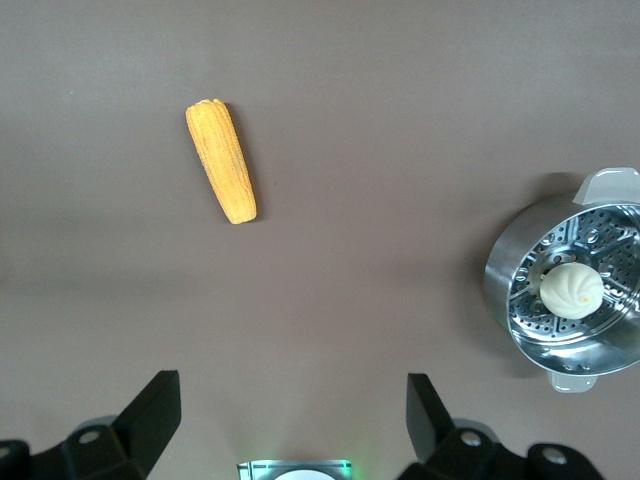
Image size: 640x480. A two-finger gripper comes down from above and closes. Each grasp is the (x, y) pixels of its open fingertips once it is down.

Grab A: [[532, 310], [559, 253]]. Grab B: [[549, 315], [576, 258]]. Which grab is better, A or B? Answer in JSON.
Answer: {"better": "B", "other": "slips"}

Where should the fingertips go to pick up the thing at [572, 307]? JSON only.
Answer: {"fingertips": [[548, 313], [589, 262]]}

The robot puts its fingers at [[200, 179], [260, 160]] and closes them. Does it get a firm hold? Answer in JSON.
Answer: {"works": true}

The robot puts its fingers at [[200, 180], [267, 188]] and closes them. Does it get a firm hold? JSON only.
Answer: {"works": true}

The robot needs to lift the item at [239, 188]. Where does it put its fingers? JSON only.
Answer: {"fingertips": [[201, 170], [253, 155]]}

